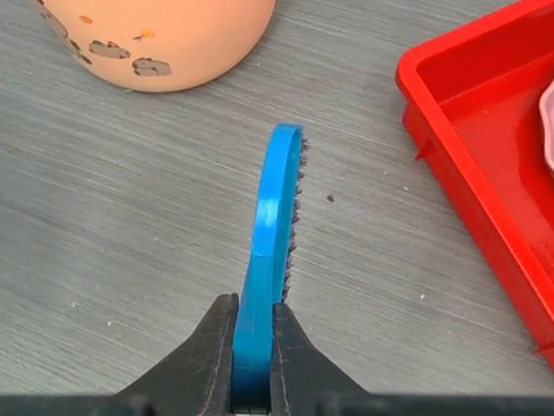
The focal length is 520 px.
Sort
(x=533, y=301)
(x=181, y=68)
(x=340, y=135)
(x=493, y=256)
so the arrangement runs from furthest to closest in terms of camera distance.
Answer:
(x=340, y=135) → (x=181, y=68) → (x=493, y=256) → (x=533, y=301)

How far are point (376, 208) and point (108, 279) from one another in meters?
0.23

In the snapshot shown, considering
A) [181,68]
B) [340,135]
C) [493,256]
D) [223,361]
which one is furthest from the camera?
[340,135]

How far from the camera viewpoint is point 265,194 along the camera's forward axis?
0.17 m

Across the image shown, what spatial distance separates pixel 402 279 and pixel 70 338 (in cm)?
26.8

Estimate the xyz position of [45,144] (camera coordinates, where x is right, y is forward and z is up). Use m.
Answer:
(-0.207, 0.458, 0.056)

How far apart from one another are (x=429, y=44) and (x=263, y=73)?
0.15 m

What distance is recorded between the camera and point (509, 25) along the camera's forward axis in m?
0.40

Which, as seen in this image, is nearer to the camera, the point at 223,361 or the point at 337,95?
the point at 223,361

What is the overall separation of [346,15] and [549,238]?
265 millimetres

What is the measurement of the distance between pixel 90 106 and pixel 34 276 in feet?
0.53

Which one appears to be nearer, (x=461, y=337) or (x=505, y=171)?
(x=461, y=337)

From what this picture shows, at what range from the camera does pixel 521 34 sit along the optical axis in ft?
1.36

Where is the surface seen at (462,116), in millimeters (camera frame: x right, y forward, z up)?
(158, 452, 77)

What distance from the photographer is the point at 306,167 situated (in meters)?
0.44

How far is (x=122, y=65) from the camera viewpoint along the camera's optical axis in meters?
0.41

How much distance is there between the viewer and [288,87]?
47.0 centimetres

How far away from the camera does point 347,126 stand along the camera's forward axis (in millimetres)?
456

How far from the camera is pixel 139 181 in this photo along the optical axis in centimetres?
44.4

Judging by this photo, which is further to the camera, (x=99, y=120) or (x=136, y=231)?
(x=99, y=120)

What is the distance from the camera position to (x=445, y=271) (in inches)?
16.14

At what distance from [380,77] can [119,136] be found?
0.779ft

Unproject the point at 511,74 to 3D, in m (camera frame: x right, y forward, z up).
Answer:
(0.203, 0.462, 0.115)
